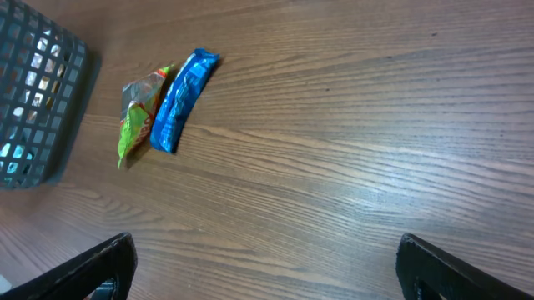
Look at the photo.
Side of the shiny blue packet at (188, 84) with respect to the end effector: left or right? left
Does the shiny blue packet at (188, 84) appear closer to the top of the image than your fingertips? yes
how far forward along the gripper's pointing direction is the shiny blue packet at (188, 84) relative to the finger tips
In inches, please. 15.0 inches
